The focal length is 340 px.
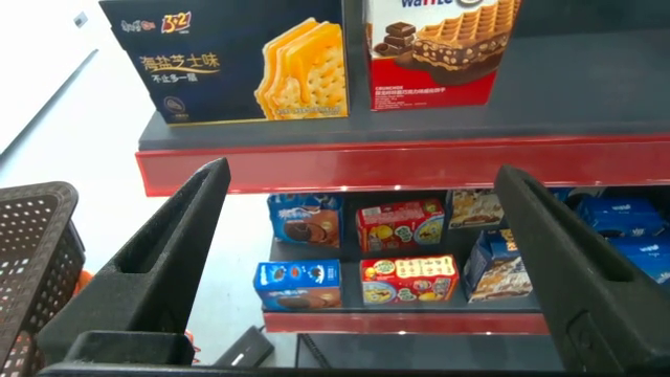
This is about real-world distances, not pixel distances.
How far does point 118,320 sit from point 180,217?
0.115 feet

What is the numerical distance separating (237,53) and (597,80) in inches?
11.66

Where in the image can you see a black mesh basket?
[37,250]

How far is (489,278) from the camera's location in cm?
49.9

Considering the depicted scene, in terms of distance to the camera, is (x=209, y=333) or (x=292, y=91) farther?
(x=209, y=333)

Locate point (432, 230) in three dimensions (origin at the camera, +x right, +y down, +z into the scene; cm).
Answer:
(16.2, 6.0, 57.1)

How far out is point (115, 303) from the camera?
73 mm

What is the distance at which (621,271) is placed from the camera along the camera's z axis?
0.08 meters

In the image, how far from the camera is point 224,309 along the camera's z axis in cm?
107.2

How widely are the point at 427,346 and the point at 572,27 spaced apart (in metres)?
0.73

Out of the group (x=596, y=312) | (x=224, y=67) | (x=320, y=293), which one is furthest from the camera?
(x=320, y=293)

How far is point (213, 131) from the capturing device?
0.950 feet

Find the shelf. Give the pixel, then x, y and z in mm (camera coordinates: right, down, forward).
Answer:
(419, 162), at (67, -24, 273)

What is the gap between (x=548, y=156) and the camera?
0.27 m

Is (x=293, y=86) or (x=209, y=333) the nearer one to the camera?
(x=293, y=86)

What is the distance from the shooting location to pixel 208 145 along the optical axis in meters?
0.28

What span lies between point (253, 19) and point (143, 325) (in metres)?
0.21

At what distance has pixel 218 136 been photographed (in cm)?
28.7

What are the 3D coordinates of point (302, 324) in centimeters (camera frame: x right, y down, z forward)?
(-5.1, 21.4, 57.8)
